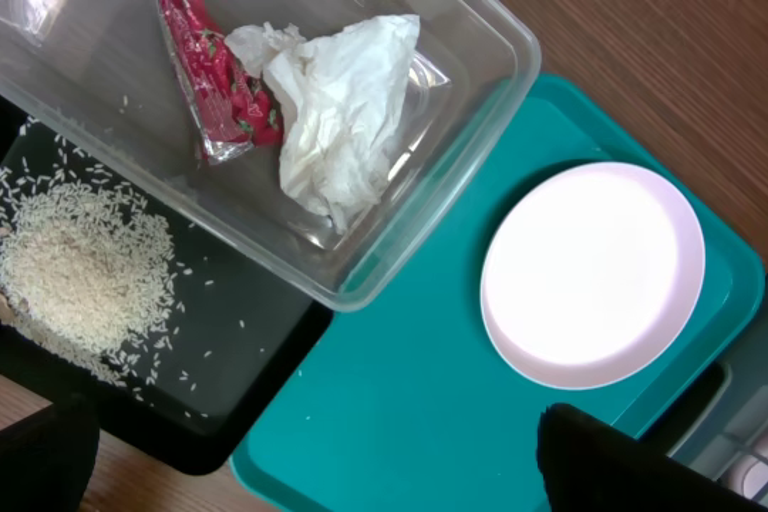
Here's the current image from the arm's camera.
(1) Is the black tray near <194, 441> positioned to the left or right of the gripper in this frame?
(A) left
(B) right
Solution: A
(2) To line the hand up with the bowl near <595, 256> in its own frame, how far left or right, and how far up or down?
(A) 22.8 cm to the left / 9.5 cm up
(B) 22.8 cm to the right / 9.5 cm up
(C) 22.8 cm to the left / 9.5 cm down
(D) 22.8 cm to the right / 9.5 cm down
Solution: D
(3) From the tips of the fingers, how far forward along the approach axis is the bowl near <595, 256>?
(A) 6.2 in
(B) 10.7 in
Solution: B
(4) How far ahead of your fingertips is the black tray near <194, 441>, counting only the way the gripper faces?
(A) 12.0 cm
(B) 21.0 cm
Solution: B
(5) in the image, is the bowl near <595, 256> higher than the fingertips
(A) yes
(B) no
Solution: A
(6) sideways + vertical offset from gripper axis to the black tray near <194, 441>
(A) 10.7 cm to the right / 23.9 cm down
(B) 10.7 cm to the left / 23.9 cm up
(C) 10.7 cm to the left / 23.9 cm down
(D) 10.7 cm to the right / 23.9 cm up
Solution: C
